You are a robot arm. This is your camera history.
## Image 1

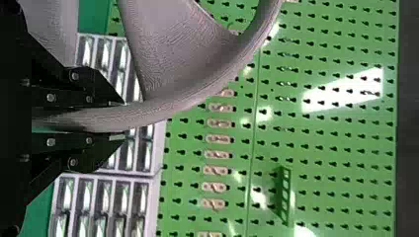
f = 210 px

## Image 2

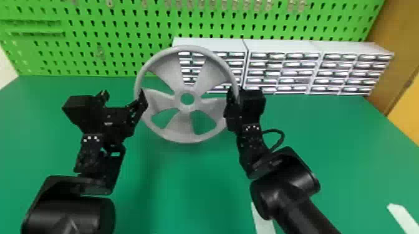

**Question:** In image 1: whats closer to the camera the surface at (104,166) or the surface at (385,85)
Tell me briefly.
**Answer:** Closer: the surface at (104,166)

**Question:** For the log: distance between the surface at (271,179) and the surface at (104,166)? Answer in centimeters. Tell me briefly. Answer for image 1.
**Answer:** Somewhere around 47.9 centimetres.

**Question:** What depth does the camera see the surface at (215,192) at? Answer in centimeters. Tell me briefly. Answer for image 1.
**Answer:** Looks like 65.3 centimetres.

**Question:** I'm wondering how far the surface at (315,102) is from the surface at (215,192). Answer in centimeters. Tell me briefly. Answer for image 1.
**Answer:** Close to 43.6 centimetres.

